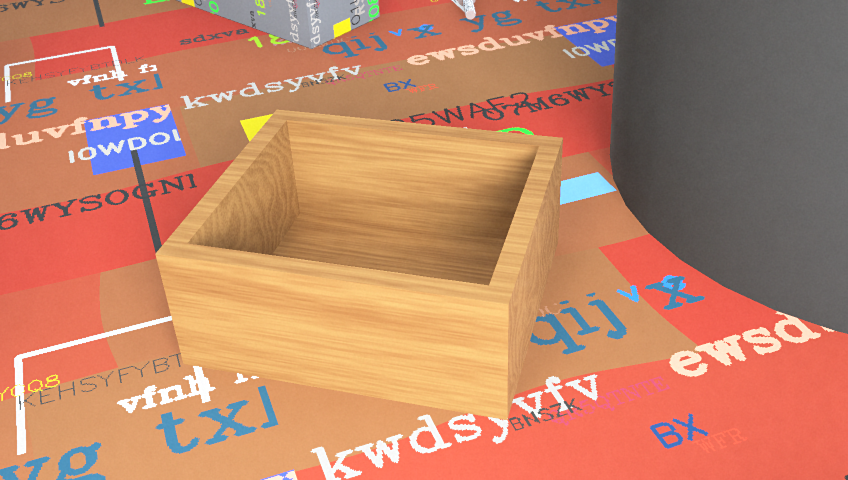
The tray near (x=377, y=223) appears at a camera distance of 31.8 centimetres.
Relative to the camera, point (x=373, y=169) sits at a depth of 30.6 centimetres.
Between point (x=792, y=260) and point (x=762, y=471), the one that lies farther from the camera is point (x=792, y=260).
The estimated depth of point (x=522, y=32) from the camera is 44.5 centimetres.
